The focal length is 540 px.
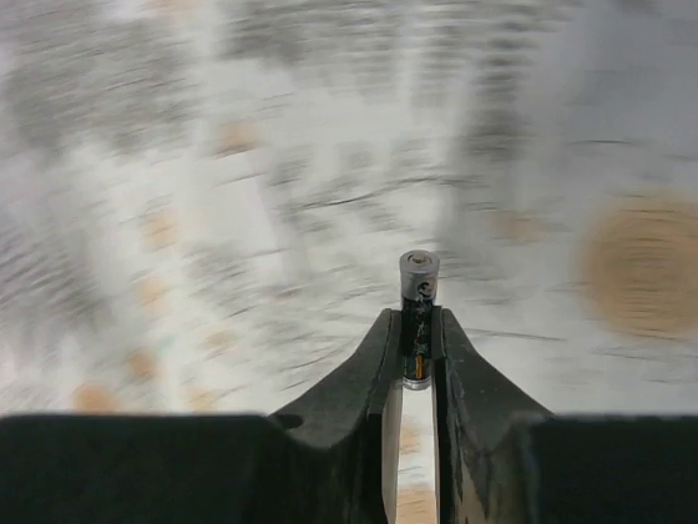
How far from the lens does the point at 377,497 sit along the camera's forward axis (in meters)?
0.072

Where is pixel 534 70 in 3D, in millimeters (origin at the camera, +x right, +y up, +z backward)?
(54, 56, -151)

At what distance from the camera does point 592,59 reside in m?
0.143

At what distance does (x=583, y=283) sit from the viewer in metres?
0.163

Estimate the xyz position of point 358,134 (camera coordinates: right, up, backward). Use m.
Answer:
(0.004, 0.044, -0.186)

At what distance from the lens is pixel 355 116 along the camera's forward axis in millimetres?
184

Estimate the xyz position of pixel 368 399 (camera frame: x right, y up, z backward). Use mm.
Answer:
(3, -21, -84)

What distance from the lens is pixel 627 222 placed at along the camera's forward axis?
0.494 feet

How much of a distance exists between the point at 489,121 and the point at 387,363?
94 mm

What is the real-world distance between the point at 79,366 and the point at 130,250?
0.296 feet

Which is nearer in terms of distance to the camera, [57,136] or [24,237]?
[57,136]

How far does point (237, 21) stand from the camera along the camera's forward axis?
0.196 metres

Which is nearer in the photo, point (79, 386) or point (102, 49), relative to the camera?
point (102, 49)

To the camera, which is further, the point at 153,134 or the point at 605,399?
the point at 153,134

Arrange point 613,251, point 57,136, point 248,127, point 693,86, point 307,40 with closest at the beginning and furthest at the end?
point 693,86 < point 613,251 < point 307,40 < point 248,127 < point 57,136

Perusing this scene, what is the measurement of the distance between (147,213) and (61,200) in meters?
0.055

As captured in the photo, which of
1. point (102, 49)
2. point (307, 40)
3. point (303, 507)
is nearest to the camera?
point (303, 507)

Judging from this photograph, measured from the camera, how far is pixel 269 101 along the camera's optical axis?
19.9cm

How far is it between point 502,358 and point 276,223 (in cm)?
10.0

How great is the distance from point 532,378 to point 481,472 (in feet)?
0.489

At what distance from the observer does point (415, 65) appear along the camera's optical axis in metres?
0.168

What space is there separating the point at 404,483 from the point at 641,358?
0.113 metres

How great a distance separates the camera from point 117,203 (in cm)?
25.5
